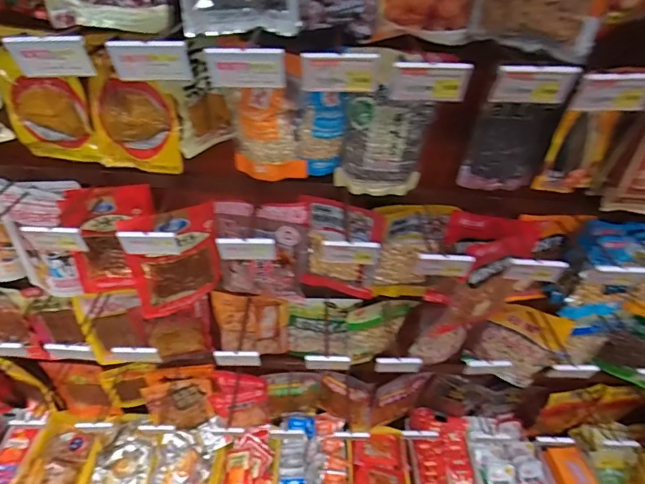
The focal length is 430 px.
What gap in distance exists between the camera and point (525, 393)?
1243 millimetres

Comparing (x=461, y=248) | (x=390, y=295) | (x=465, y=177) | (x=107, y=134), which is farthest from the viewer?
(x=390, y=295)

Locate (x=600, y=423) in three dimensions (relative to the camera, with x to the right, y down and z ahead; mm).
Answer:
(979, 642, 1514)

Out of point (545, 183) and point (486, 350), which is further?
point (486, 350)

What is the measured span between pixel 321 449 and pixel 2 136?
112.6 cm

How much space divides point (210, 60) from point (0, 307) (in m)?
0.90

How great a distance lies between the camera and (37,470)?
3.903 ft

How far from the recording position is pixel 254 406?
47.28 inches

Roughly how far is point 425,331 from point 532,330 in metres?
0.26

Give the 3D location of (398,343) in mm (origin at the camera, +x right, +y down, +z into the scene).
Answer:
(204, 275, 1159)

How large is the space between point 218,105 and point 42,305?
2.135ft

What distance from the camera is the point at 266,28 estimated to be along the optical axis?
575 mm

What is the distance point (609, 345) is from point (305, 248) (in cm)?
87.8

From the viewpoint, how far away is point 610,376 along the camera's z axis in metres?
1.26

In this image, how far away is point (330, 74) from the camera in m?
0.47

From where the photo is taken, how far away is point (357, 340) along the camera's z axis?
3.484 ft

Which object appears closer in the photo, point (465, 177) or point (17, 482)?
point (465, 177)

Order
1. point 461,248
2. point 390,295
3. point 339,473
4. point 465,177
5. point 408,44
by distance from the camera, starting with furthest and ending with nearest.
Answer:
1. point 339,473
2. point 390,295
3. point 461,248
4. point 465,177
5. point 408,44

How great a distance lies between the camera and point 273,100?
25.85 inches

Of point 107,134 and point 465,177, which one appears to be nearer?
point 107,134

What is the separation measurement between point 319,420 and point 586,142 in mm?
1064

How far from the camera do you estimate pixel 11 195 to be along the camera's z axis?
785 mm

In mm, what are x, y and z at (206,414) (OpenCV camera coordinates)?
(-350, 520, 1293)
